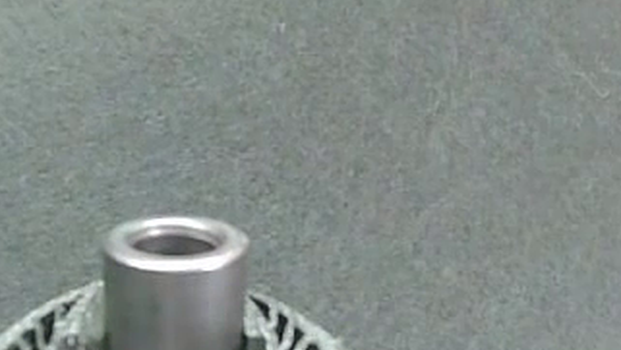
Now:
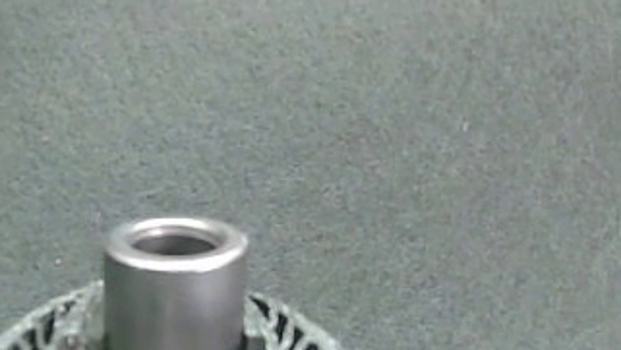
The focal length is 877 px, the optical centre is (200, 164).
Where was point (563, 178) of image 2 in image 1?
[388, 61]
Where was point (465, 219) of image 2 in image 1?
[295, 120]
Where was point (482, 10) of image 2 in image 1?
out of view
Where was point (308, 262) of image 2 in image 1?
[139, 194]
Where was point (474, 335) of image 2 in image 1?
[320, 233]
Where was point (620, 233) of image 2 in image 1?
[450, 104]
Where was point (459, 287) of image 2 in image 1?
[298, 188]
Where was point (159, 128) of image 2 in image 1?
out of view
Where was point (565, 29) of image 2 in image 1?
out of view
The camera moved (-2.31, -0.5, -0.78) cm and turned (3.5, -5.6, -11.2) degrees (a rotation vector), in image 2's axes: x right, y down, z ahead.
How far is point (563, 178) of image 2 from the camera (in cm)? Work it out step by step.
Match in image 1: (388, 61)
Lens distortion: small
Corrected for the turn = (388, 61) rotated by (-3.5, 5.6, 11.2) degrees = (490, 160)
Disparity in x = 490 - 563 = -73 px
Pixels from centre = 490 - 200 = 290 px
Depth = (focal length * move right - pixels from centre * move ahead) / disparity = (877 * (-2.31) - 290 * (-0.78)) / (-73) = (-2025.87 - (-226.2)) / (-73) = -1799.67 / (-73) = 24.7 cm
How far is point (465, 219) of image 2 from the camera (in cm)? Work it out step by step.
Match in image 1: (295, 120)
Lens distortion: small
Corrected for the turn = (295, 120) rotated by (-3.5, 5.6, 11.2) degrees = (384, 201)
Disparity in x = 384 - 465 = -81 px
Pixels from centre = 384 - 200 = 184 px
Depth = (focal length * move right - pixels from centre * move ahead) / disparity = (877 * (-2.31) - 184 * (-0.78)) / (-81) = (-2025.87 - (-143.52)) / (-81) = -1882.35 / (-81) = 23.2 cm
